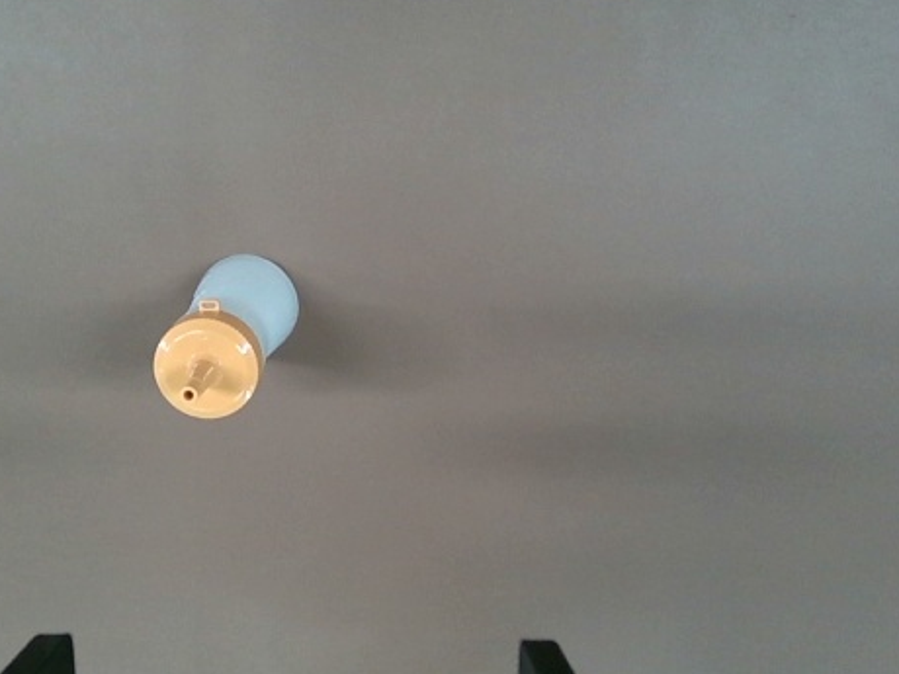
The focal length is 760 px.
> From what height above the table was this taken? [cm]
It's 52.1 cm up.
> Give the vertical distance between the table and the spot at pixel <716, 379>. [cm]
It's 0.0 cm up.
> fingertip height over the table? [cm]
The drop is 38.3 cm.
